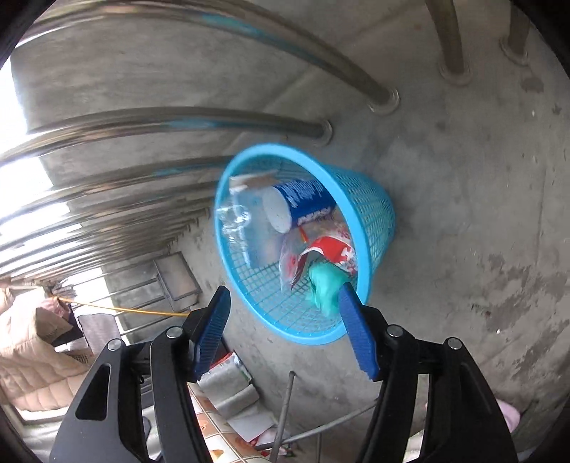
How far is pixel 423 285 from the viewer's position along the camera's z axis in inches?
13.43

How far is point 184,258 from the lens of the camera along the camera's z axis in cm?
127.4

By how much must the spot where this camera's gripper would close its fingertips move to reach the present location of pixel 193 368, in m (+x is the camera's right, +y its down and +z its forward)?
(-0.033, 0.012, -0.064)

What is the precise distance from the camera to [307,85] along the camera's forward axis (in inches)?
15.58

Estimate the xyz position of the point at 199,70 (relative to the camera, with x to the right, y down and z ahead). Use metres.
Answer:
(-0.141, -0.279, 0.274)

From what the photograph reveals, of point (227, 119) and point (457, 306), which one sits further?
point (457, 306)

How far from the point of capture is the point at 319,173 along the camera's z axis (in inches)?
6.58

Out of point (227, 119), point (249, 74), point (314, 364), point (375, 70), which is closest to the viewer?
point (227, 119)

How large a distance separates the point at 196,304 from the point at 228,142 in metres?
1.118

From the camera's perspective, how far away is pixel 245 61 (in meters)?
0.289

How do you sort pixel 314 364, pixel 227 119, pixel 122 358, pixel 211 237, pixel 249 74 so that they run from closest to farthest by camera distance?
pixel 122 358 → pixel 227 119 → pixel 249 74 → pixel 314 364 → pixel 211 237

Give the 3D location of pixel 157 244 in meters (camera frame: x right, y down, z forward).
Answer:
(-0.806, 0.058, 1.249)

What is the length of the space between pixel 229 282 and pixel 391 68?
890 mm

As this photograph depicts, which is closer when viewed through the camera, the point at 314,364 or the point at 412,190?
the point at 412,190

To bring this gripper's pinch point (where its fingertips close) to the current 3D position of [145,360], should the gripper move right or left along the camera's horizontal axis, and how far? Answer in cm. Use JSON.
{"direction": "left", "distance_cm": 5.3}

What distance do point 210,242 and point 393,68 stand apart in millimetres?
892

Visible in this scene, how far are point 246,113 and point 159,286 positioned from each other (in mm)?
1585

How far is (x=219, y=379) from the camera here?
96.9cm

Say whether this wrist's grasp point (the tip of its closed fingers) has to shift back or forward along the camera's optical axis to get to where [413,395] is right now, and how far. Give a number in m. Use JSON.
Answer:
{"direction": "back", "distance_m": 0.085}

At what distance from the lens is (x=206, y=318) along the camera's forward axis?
3.51 inches

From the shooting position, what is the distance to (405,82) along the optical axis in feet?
0.871

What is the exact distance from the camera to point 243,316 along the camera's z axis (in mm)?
885

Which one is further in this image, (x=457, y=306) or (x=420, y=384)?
(x=420, y=384)

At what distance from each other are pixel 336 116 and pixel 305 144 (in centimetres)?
9.6

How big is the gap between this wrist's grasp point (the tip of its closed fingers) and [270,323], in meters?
0.199

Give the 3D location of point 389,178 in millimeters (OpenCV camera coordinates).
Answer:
(187, -100, 345)

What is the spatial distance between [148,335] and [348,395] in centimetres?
144.9
